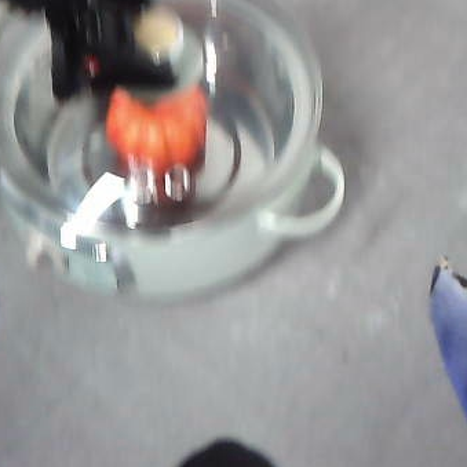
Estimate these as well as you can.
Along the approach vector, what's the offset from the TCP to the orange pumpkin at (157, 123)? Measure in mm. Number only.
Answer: 323
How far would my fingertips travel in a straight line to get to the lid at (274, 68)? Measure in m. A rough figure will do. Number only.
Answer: 0.37
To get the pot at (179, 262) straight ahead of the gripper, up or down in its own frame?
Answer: down
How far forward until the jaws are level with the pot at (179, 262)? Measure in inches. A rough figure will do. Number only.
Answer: 10
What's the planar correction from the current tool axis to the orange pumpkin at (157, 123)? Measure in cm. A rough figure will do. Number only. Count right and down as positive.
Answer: (-4, 7)
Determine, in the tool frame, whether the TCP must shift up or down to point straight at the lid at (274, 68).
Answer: down
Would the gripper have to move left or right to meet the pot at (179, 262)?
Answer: left
